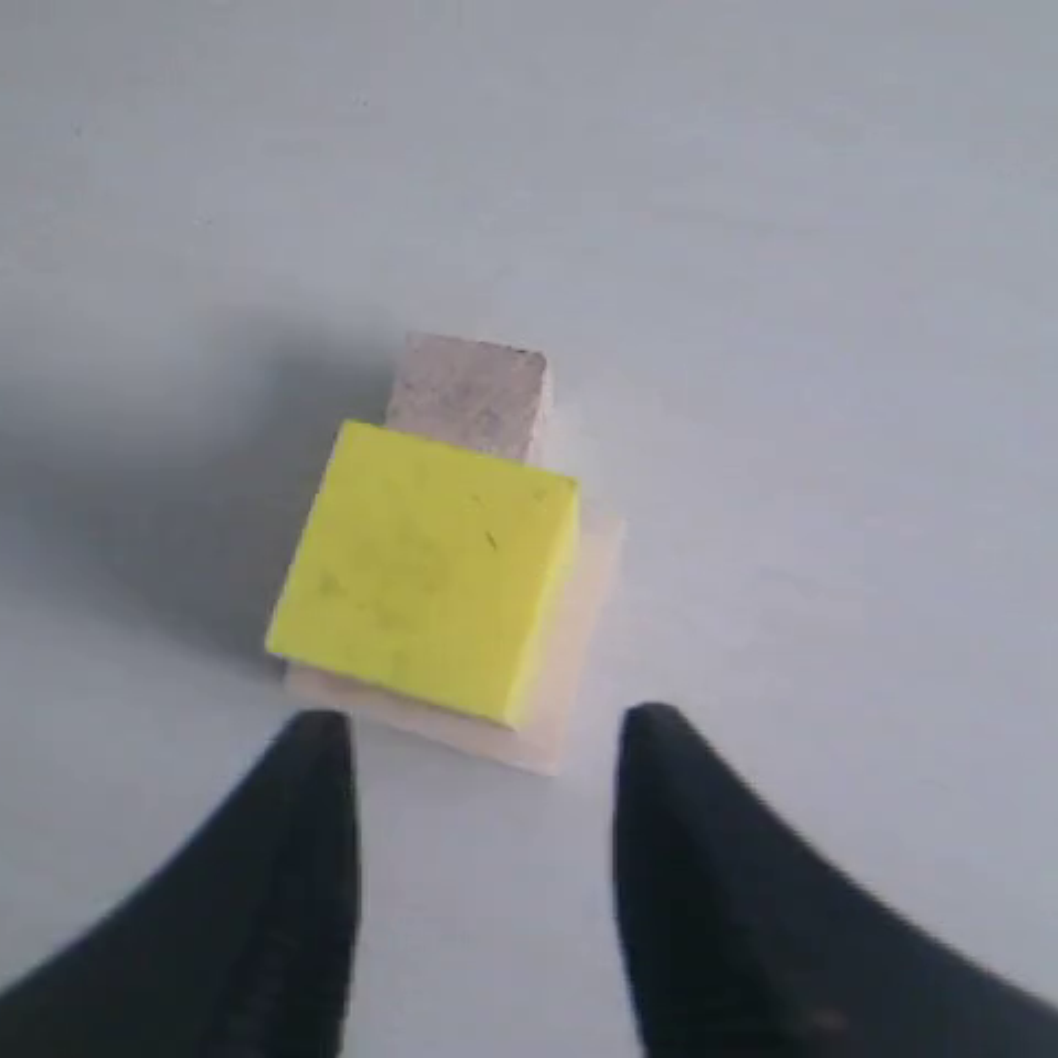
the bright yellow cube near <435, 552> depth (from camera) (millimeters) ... 256
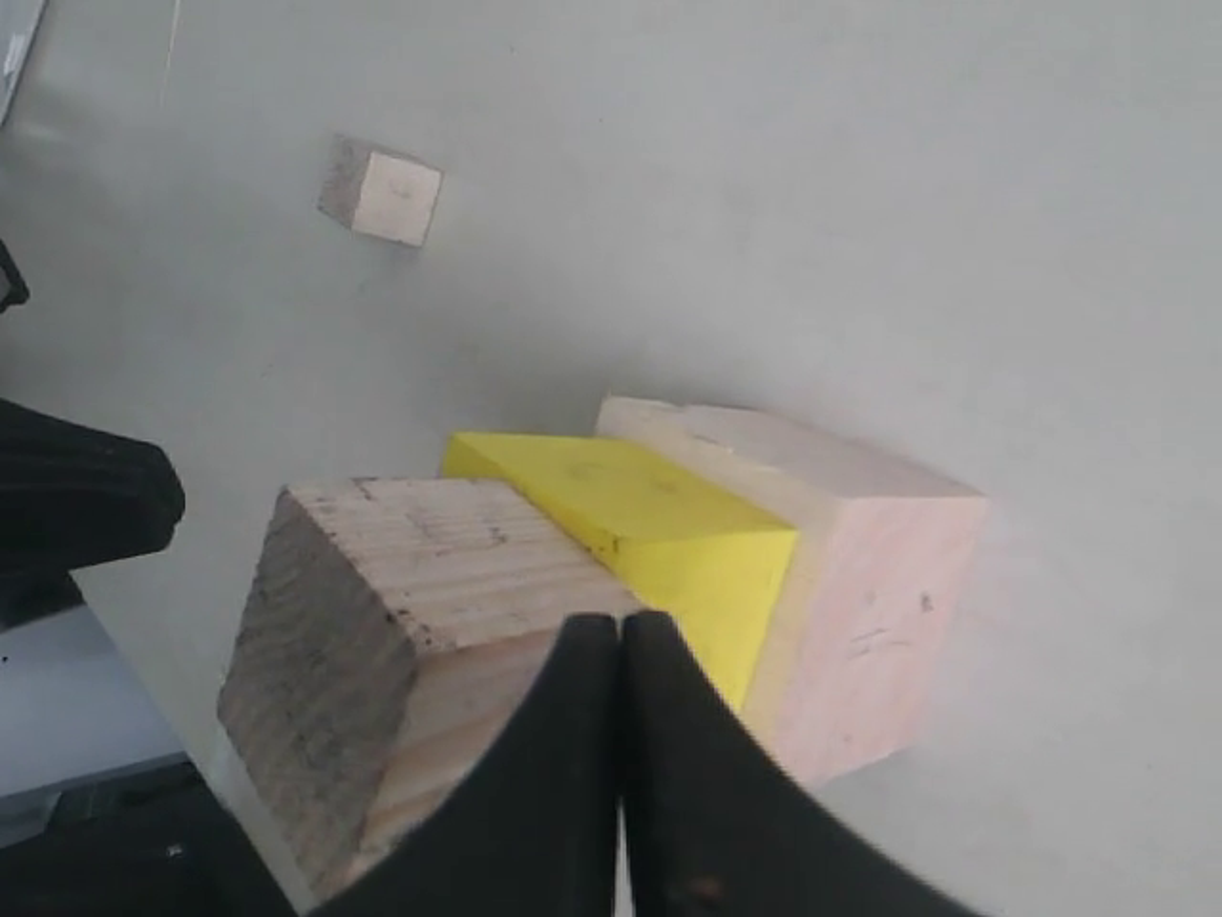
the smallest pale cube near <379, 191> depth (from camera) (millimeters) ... 459
